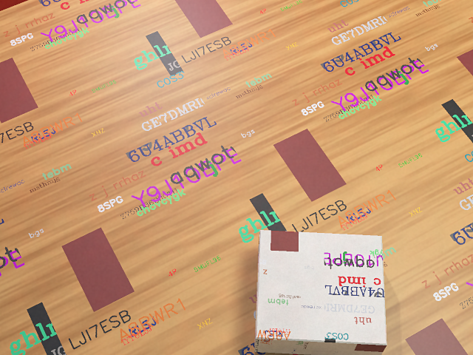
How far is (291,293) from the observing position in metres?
0.490

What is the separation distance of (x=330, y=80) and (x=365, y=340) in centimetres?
21.8

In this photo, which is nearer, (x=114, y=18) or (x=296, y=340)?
(x=296, y=340)

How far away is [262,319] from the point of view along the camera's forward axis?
481 millimetres

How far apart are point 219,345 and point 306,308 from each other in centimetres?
6.4

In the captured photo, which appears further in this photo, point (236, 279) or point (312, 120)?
point (312, 120)

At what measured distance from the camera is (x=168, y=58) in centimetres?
61.6

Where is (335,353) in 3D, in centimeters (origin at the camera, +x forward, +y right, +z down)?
(49.4, 6.3, 11.1)

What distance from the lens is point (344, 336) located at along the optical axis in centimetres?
47.7

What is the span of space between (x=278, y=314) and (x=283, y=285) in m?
0.020

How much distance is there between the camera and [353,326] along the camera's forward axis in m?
0.480

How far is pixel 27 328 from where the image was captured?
50.8 centimetres

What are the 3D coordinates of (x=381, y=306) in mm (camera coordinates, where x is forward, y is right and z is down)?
(486, 91, 81)

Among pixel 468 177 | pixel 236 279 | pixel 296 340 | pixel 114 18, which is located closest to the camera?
pixel 296 340

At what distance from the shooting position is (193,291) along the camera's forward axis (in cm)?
52.1

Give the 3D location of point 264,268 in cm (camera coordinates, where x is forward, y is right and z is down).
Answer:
(49.8, 1.8, 5.8)

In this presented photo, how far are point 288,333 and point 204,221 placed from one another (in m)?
0.109

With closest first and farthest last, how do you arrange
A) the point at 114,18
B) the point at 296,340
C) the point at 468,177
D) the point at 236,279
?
the point at 296,340 < the point at 236,279 < the point at 468,177 < the point at 114,18

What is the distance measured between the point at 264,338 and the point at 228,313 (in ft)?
0.148

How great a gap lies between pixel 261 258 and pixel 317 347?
6.6cm

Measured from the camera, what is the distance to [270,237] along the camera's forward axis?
50.9cm

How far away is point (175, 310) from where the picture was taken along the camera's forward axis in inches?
20.25
